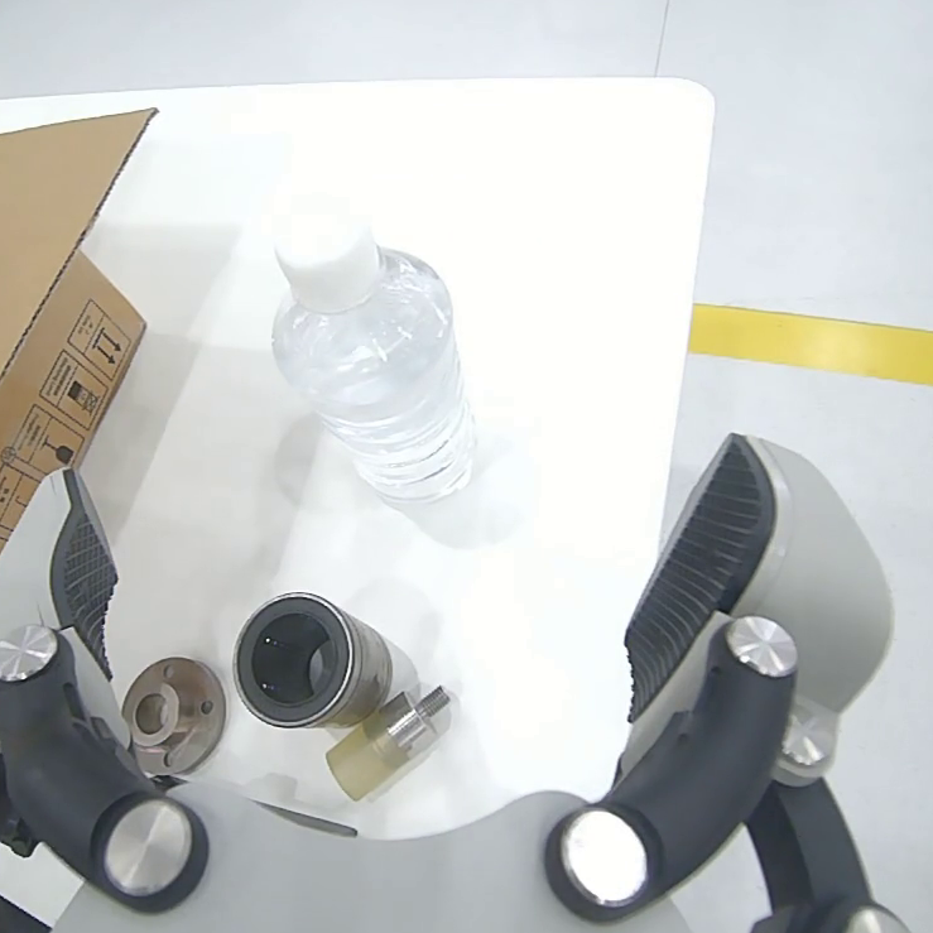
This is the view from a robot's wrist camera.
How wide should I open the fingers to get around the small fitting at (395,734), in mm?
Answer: Maybe 26 millimetres.
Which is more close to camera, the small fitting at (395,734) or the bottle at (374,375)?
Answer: the bottle
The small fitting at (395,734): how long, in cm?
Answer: About 5.9 centimetres, I think.
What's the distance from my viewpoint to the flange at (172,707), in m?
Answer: The depth is 0.287 metres.
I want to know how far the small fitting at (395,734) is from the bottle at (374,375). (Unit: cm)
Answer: Around 15.7 centimetres, point to point.
